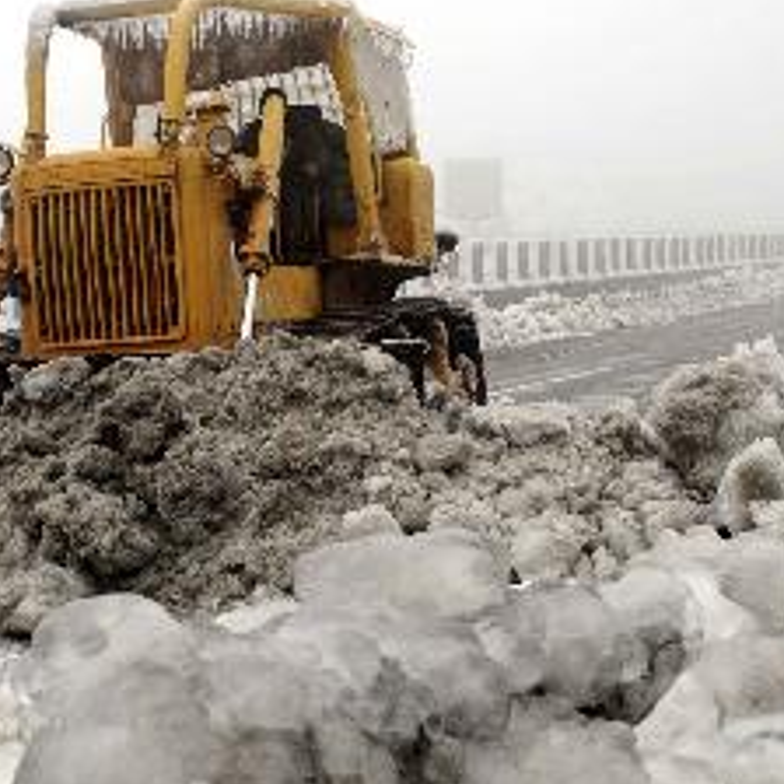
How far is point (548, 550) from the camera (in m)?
4.95
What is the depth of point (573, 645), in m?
2.15
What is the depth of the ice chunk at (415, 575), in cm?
221.5
